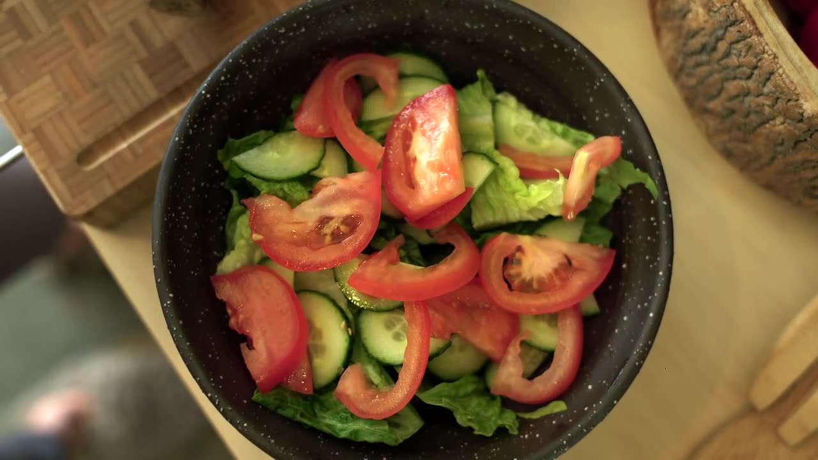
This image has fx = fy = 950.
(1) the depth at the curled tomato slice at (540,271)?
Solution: ~46.2 centimetres.
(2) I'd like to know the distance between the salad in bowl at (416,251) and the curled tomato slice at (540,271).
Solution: ~6.2 centimetres.
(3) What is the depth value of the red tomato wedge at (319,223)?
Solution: ~45.6 centimetres.
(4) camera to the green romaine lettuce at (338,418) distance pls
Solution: ~45.1 centimetres.
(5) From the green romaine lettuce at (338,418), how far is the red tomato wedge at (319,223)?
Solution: ~9.3 centimetres.
